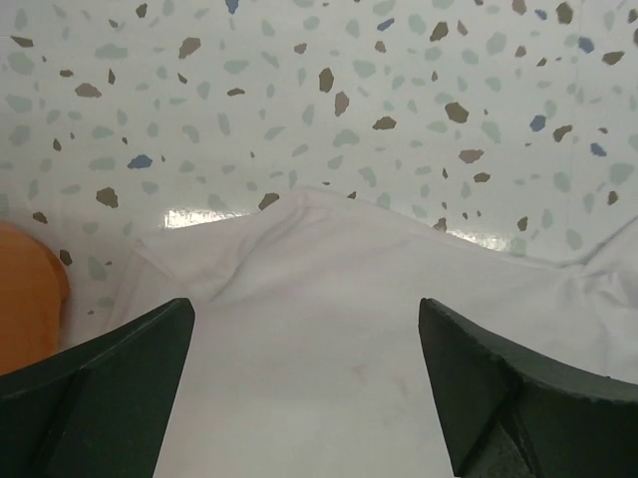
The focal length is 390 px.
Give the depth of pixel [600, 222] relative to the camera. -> 327 millimetres
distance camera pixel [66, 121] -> 312 millimetres
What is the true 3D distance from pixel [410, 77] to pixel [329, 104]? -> 72 millimetres
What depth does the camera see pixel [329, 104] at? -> 320 millimetres
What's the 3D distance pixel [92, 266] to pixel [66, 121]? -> 119 millimetres
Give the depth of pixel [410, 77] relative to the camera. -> 323 millimetres
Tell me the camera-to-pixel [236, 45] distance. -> 318 millimetres
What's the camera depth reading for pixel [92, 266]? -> 310 millimetres
